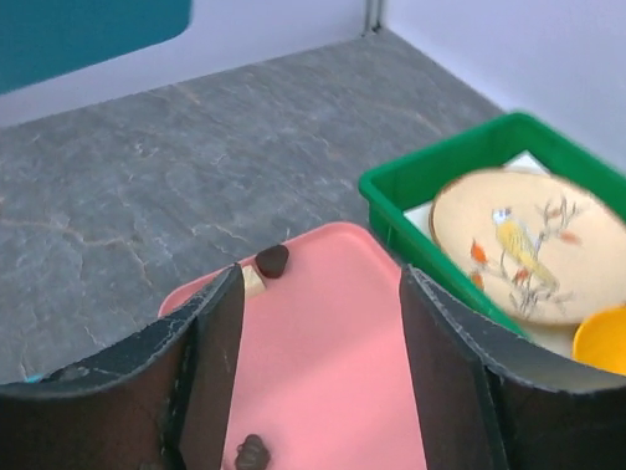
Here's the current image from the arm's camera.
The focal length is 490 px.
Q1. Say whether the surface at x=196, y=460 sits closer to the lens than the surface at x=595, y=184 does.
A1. Yes

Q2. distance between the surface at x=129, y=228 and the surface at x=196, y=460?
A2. 46 cm

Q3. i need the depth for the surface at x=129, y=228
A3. 53 cm

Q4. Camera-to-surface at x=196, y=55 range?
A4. 78 cm

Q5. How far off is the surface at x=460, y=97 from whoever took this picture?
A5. 70 cm

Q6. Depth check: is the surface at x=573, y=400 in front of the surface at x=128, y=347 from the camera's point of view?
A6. Yes

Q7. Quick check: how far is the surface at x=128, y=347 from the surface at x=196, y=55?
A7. 77 cm

